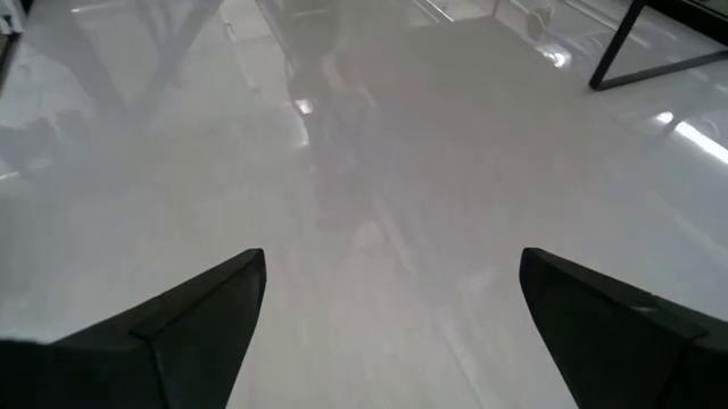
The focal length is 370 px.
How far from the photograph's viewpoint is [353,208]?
0.856 feet

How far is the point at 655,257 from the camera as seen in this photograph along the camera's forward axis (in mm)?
237

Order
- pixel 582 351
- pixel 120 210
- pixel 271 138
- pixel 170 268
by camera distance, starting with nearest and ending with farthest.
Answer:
1. pixel 582 351
2. pixel 170 268
3. pixel 120 210
4. pixel 271 138

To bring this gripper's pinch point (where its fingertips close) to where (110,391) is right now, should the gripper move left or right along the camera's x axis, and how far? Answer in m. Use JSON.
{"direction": "left", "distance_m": 0.045}

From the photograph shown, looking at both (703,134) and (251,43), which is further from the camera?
(251,43)

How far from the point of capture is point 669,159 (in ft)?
0.962

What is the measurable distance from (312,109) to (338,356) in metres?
0.216

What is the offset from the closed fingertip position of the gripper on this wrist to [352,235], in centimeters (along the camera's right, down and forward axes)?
(-1.8, 0.3, 13.8)

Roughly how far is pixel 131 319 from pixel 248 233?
187 millimetres

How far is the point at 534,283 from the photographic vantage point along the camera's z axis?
102 millimetres

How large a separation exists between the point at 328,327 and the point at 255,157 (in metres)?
0.151

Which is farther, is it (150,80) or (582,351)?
(150,80)

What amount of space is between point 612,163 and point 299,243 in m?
0.252

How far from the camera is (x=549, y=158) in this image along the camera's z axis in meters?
0.294

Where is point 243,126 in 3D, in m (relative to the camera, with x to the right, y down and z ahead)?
(-0.102, -0.067, 0.316)

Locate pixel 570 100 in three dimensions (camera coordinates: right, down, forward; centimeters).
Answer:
(19.3, -9.7, 34.1)

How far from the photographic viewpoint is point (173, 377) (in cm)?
6.3

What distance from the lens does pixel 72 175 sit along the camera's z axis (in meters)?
0.280

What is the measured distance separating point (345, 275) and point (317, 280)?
0.67 inches

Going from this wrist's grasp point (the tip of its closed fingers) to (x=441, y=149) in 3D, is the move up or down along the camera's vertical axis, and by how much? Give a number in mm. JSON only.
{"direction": "up", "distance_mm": 63}

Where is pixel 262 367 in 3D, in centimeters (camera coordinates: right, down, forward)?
(-5.3, 8.7, 19.4)

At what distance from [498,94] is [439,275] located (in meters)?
0.205

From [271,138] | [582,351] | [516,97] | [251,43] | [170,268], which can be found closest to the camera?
[582,351]

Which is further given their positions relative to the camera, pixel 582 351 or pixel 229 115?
pixel 229 115

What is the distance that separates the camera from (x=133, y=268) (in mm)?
230

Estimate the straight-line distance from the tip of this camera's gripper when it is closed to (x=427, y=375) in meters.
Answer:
0.112

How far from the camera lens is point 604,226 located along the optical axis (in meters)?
0.252
